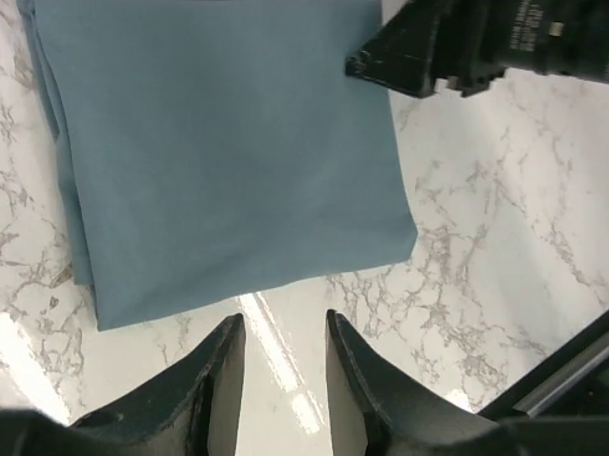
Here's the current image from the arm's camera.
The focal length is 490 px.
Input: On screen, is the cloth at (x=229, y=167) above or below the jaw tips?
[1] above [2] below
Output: [1]
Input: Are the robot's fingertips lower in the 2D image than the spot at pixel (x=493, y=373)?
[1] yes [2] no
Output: [2]
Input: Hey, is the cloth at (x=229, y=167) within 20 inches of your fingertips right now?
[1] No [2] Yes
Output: [2]
